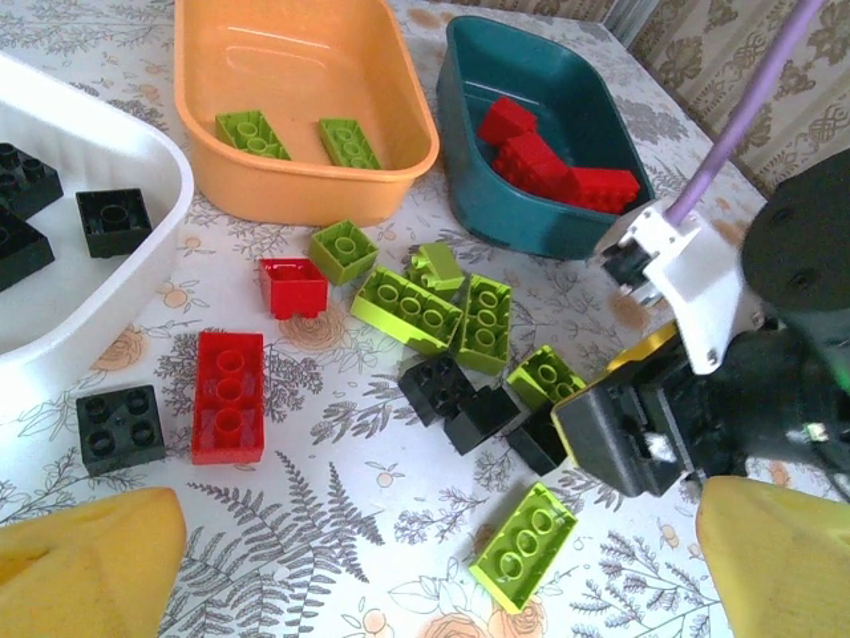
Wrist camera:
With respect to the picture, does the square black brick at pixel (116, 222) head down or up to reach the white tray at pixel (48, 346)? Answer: Down
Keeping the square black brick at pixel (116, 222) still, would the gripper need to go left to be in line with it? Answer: Yes
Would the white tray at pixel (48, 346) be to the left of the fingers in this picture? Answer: Yes
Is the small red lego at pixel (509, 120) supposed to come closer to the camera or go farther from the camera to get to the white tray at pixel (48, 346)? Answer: Closer
